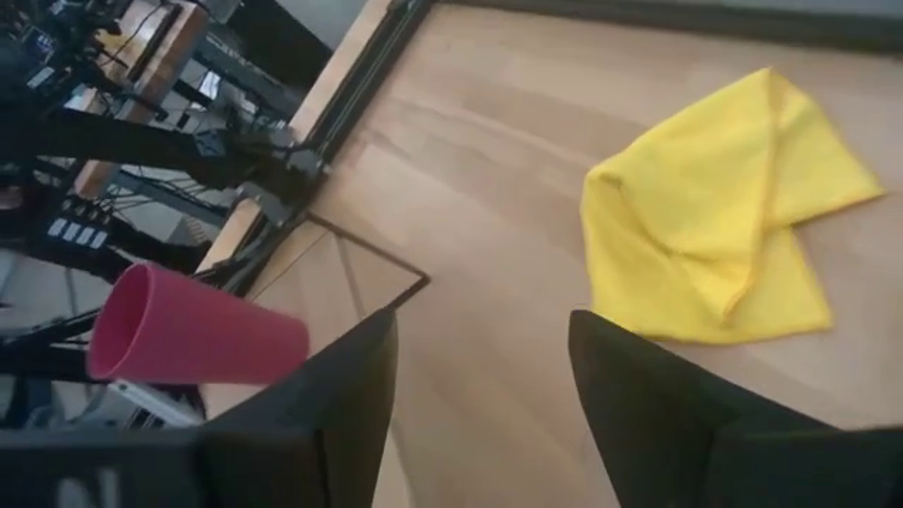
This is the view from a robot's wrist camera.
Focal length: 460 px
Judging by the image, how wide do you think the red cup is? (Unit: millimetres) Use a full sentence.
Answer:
In reality, the red cup is 68 mm wide.
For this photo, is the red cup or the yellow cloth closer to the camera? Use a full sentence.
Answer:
Of the yellow cloth and the red cup, the one nearer the lens is the red cup.
